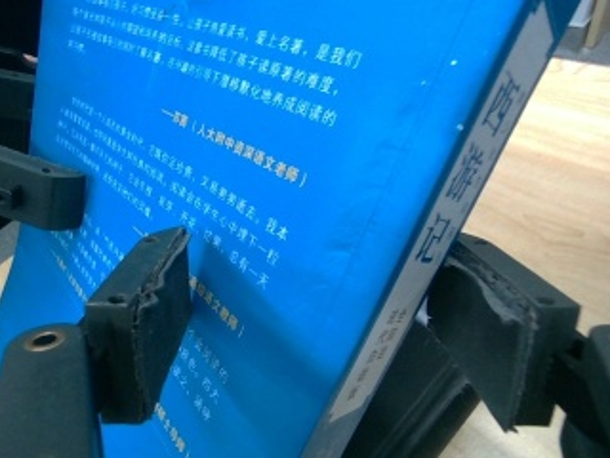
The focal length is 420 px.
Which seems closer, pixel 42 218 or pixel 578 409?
pixel 578 409

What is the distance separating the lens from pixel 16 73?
18.1cm

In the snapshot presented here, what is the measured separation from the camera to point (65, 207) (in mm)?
141

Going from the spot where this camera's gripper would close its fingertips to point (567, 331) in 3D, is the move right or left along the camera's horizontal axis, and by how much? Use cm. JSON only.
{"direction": "right", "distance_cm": 4.1}

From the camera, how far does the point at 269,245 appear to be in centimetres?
7.8

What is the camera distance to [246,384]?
81 millimetres

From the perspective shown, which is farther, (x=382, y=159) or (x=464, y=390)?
(x=464, y=390)

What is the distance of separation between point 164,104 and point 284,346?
79mm

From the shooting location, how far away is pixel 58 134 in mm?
155

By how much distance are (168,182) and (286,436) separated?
7.2cm

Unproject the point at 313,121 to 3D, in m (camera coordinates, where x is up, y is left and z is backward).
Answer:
(0.019, -0.001, -0.074)

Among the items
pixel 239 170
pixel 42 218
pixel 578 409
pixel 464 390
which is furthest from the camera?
pixel 464 390

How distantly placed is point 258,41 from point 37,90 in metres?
0.137

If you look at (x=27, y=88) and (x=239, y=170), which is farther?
(x=27, y=88)

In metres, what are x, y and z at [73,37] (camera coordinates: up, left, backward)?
(0.071, 0.085, -0.145)

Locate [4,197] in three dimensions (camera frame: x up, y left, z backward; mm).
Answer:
(11, 100, -131)

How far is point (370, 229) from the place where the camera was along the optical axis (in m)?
0.067

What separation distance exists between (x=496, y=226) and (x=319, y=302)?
26.4cm

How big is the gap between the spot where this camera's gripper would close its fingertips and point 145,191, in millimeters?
53

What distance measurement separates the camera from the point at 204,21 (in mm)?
108

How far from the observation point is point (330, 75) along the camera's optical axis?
72 millimetres

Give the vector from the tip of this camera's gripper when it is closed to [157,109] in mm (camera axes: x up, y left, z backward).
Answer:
(41, 44, -5)

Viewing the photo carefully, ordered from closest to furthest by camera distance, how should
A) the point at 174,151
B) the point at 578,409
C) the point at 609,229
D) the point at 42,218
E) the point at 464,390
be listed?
the point at 578,409
the point at 174,151
the point at 42,218
the point at 464,390
the point at 609,229

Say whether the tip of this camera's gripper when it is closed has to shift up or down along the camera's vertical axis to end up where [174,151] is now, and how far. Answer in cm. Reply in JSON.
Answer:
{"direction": "up", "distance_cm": 2.7}

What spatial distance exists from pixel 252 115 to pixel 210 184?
0.018 meters

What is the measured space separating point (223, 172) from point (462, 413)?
0.499ft

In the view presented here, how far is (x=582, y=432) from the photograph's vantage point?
64 millimetres
